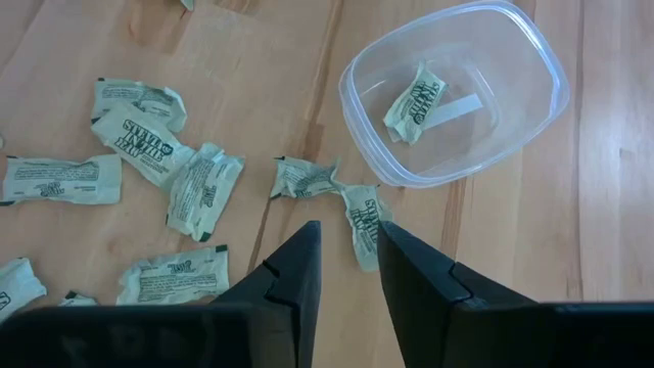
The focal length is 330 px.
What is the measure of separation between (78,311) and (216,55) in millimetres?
221

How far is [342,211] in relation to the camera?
0.216m

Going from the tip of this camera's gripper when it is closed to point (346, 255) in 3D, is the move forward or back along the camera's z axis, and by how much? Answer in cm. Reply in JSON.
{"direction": "forward", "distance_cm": 10.2}

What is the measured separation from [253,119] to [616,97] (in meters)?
0.305

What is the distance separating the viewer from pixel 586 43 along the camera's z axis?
0.290 m

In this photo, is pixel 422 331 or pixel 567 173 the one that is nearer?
pixel 422 331

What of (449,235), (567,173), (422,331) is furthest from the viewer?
(567,173)

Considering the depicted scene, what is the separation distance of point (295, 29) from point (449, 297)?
0.746 feet

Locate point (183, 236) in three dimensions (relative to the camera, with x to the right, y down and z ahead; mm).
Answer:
(-83, 32, 196)

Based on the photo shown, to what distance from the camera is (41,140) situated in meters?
0.193

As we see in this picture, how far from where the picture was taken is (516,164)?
9.80 inches

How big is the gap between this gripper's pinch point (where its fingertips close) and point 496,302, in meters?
0.054

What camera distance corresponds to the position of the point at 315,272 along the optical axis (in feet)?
0.255

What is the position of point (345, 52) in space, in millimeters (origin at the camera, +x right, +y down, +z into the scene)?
(16, -96, 244)

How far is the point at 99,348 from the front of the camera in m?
0.035

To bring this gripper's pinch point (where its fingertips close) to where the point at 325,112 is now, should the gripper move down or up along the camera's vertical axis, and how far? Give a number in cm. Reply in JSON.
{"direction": "up", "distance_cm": 6.7}

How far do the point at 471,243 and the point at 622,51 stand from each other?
0.789 feet

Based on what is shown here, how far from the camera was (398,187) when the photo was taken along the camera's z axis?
0.228 meters

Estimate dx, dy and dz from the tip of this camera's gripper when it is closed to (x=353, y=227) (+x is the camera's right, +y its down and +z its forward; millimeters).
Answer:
(8, 10, 102)

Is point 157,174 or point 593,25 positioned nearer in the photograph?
point 157,174

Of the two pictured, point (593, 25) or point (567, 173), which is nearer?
point (567, 173)

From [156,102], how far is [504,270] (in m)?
0.253

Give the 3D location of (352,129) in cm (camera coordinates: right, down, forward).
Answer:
(1.6, -3.1, 19.2)

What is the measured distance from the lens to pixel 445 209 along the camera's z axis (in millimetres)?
230

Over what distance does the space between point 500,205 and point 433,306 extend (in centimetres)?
20.0

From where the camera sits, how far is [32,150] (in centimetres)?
19.1

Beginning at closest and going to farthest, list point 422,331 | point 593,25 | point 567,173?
point 422,331 < point 567,173 < point 593,25
